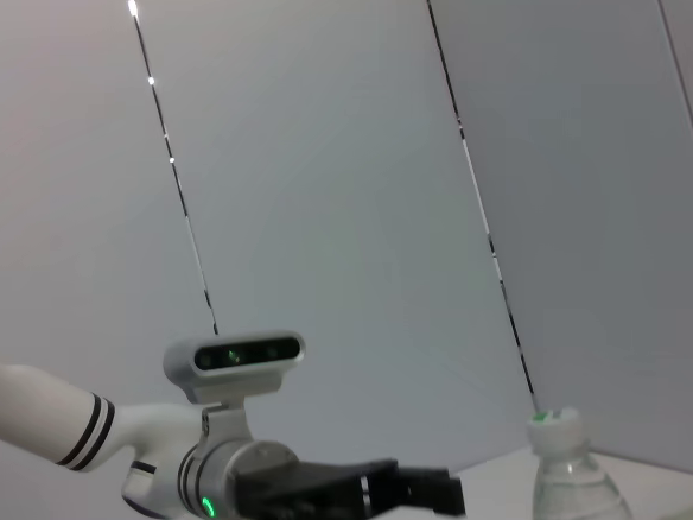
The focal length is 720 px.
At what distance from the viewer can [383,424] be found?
0.952 metres

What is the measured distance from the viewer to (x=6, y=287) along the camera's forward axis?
0.844 m

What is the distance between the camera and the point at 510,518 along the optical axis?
754 millimetres

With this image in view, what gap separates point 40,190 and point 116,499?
0.378m

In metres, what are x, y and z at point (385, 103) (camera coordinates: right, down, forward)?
(0.053, -0.215, 0.985)

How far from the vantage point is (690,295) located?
2.239 ft

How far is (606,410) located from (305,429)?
370mm

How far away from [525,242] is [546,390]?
200 millimetres

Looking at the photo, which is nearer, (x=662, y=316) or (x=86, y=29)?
(x=662, y=316)

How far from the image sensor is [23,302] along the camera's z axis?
848 mm

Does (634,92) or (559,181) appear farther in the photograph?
(559,181)

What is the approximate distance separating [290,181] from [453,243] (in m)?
0.243

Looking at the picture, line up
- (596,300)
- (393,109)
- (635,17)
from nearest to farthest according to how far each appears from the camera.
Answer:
(635,17) < (596,300) < (393,109)

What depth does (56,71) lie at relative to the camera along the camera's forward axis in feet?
2.875

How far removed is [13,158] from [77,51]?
0.151 m

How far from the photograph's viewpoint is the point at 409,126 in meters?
0.992

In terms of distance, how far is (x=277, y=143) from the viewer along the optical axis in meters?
0.942

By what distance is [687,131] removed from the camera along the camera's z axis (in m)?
0.643

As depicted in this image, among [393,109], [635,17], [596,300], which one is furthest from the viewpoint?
[393,109]

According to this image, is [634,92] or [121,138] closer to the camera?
[634,92]

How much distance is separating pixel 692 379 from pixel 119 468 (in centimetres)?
64.8

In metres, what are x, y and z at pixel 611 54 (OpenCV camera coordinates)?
(0.261, -0.203, 0.707)

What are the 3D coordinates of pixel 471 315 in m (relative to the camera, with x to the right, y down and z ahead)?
(0.174, 0.077, 0.994)
